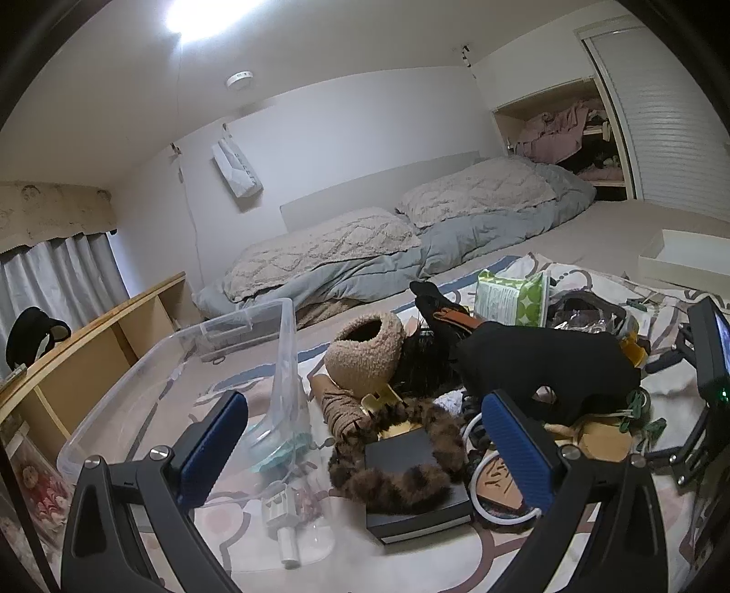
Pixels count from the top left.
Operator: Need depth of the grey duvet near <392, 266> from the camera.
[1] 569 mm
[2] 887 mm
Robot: 2
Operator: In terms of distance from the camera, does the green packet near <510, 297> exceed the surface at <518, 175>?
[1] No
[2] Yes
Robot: 1
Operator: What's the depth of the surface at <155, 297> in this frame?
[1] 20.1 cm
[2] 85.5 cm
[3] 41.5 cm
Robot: 2
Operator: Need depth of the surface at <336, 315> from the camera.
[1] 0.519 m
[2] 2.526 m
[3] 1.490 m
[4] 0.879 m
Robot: 4
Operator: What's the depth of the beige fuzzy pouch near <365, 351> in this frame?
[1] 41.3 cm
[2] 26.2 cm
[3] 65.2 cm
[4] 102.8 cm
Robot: 1
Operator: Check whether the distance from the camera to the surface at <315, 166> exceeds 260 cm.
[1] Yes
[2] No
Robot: 2
